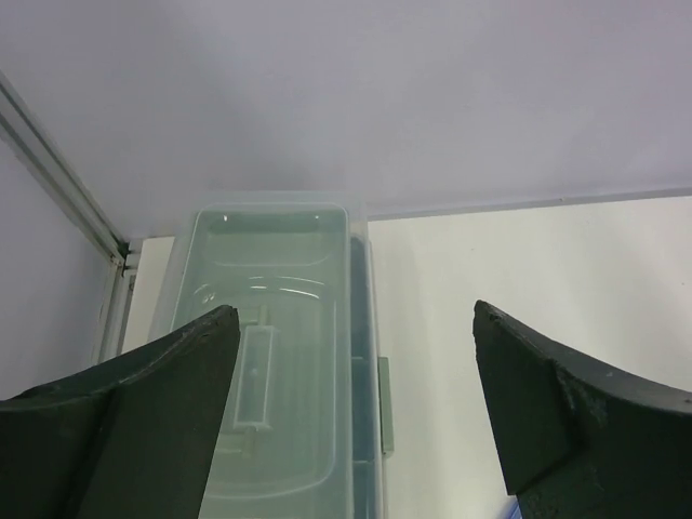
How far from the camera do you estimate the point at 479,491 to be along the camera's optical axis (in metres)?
0.476

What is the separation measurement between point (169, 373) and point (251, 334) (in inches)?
11.23

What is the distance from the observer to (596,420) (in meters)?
0.072

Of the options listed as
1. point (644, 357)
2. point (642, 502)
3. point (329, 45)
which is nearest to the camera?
point (642, 502)

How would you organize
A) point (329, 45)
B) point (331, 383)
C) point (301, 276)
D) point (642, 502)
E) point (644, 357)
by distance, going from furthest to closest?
point (644, 357), point (329, 45), point (301, 276), point (331, 383), point (642, 502)

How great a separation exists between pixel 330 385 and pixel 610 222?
0.596 metres

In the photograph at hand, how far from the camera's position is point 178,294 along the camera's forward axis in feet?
1.267

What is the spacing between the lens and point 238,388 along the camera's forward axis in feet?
1.122

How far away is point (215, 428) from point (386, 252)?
1.799 ft

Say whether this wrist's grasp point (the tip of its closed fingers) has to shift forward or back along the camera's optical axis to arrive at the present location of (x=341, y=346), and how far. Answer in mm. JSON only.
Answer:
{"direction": "forward", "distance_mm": 219}

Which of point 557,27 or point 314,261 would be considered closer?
point 314,261

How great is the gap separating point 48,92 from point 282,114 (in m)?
0.263

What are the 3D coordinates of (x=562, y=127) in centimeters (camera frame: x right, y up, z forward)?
(30.5, 19.2, 60.5)

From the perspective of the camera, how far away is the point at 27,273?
49.7 centimetres

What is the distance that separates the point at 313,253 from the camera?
0.423 m

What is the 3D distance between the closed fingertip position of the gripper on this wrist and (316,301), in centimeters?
24.6

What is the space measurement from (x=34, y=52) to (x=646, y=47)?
0.698 meters

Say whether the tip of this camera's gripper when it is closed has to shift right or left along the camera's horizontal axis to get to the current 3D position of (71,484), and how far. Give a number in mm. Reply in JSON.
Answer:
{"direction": "left", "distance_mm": 45}

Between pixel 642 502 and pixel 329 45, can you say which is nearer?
pixel 642 502

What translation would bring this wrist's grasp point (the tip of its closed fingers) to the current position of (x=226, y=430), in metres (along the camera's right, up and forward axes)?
(-0.097, -0.112, 0.174)

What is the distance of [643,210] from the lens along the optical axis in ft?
2.347

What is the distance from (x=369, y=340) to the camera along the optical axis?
37.3 centimetres

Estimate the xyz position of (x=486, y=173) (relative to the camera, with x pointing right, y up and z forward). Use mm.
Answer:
(212, 137, 666)

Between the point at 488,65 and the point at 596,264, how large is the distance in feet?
1.161

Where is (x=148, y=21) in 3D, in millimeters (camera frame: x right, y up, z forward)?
(-205, 242, 422)

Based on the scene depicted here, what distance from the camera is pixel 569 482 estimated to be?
0.266 feet

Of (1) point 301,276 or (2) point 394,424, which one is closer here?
(1) point 301,276
